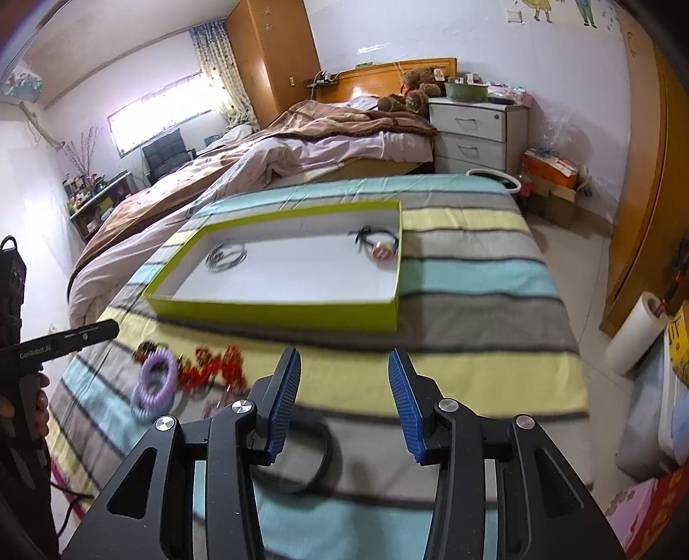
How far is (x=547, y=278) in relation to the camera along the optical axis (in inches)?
7.43

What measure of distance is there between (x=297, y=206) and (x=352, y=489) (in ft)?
1.211

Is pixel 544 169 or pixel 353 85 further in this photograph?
pixel 353 85

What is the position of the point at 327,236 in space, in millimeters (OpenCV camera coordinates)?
(-17, -61, 301)

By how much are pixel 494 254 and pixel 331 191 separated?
26.9 centimetres

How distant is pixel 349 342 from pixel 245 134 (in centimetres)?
278.6

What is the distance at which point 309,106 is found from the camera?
183.6 cm

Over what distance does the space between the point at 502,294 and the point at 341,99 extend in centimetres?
236.0

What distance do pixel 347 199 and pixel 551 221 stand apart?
1.292m

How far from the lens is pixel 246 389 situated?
17.6 centimetres

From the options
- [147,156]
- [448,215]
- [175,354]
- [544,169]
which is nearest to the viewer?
[175,354]

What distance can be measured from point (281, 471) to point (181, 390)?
11.7 centimetres

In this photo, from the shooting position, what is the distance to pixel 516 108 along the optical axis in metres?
0.797

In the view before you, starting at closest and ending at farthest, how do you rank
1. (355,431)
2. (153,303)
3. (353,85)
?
(355,431) < (153,303) < (353,85)

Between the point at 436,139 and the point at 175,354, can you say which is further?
the point at 436,139

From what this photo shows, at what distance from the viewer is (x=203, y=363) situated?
194 mm

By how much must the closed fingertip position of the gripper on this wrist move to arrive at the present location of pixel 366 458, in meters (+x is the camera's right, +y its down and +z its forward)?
(0.013, 0.060, 0.001)

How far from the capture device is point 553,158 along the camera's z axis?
0.898 m

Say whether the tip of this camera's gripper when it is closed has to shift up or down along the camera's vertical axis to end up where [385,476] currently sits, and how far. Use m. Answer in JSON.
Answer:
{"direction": "down", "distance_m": 0.067}

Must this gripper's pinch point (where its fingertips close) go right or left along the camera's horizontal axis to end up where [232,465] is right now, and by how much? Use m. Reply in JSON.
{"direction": "left", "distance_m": 0.029}

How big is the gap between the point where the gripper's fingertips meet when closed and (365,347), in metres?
0.060

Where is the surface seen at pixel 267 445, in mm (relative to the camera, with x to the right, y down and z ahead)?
(-22, 45, 66)

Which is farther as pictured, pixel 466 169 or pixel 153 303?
pixel 466 169

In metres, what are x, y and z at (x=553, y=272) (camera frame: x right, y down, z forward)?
(0.868, -0.071, 0.834)

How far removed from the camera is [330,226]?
30.8cm

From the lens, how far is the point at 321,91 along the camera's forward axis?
1.944 metres

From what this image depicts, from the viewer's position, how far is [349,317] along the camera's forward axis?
18.5 cm
